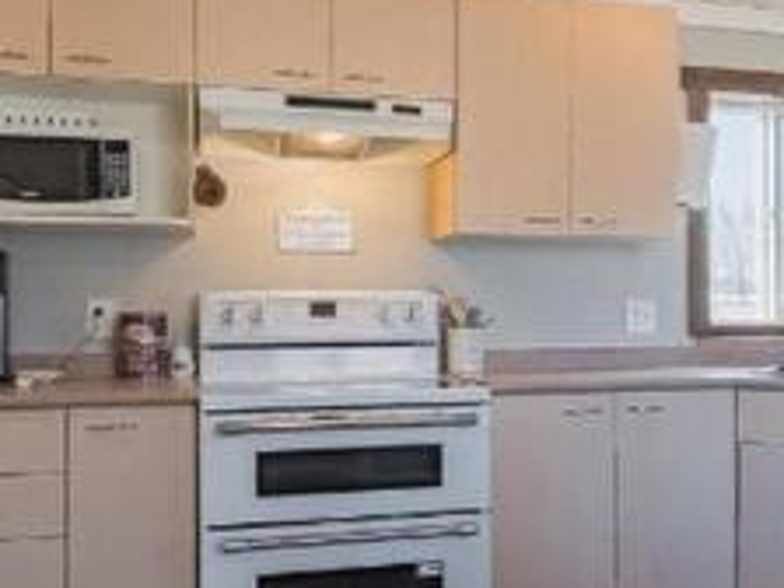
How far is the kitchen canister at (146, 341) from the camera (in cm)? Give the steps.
Opposite edges: (142, 310), (142, 379)
Physical span ≈ 21.7 cm
Span in the image = 379 - 310 = 69 px
Focal length ≈ 920 px
Distance = focal length · physical span / span in the image = 920 · 21.7 / 69 = 289.3 cm
